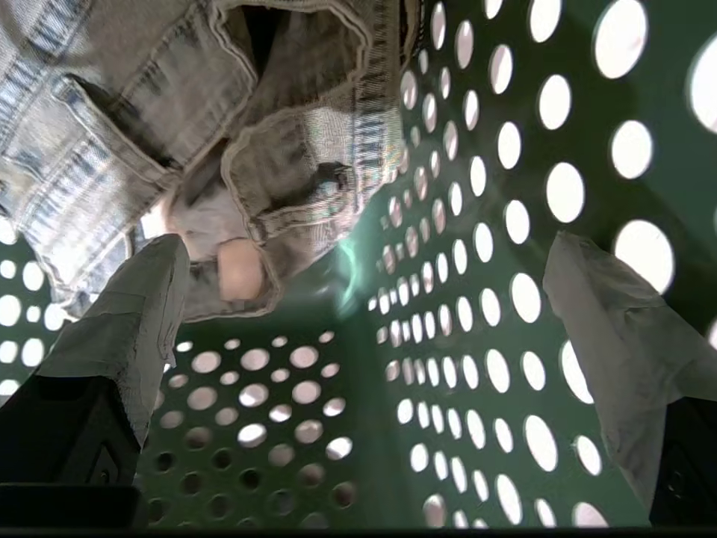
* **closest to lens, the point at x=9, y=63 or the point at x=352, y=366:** The point at x=9, y=63.
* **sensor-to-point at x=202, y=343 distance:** 388 millimetres.
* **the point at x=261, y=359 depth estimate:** 391 millimetres.
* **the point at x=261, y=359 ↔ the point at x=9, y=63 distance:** 265 millimetres.
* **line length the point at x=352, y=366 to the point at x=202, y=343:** 124 millimetres.
